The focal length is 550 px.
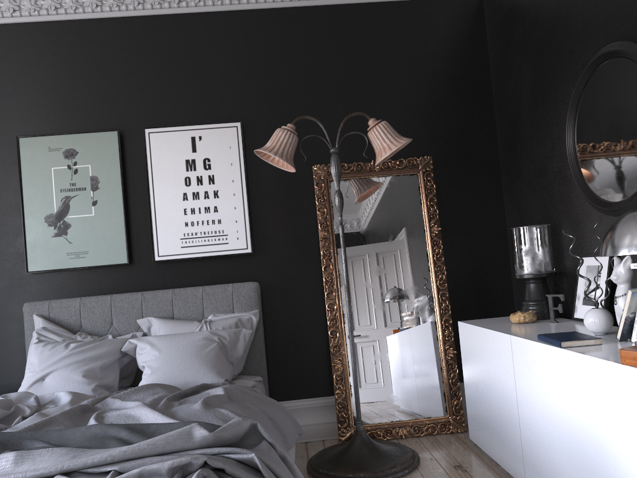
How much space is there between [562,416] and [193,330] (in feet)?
8.26

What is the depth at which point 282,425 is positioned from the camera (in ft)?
10.5

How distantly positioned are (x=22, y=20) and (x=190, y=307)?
104 inches

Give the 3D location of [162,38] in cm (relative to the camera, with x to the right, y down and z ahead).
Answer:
(-126, -171, 447)

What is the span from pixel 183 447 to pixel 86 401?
4.02 ft

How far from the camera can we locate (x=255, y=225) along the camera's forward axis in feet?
14.6

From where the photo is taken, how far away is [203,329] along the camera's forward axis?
4.02 m

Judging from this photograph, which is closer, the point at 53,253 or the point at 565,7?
the point at 565,7

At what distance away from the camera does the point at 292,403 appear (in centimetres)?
439

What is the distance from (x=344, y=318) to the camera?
433cm

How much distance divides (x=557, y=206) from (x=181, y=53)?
311 cm

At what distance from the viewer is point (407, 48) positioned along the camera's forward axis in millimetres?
4594

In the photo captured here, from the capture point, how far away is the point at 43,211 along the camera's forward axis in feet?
14.1

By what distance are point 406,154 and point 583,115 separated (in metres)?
1.54

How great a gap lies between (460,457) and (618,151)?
7.12 ft

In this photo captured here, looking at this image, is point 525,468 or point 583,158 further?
point 583,158

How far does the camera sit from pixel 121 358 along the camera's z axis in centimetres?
388

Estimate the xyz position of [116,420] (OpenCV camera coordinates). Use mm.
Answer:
(-983, 829, 2685)

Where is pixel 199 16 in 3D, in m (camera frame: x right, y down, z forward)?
(-0.97, -1.90, 4.50)

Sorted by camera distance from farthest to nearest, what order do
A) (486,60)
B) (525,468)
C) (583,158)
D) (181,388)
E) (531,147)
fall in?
(486,60)
(531,147)
(181,388)
(583,158)
(525,468)

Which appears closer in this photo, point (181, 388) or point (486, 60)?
point (181, 388)

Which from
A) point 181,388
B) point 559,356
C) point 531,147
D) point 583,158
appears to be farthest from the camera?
point 531,147

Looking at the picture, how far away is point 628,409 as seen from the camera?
203 centimetres
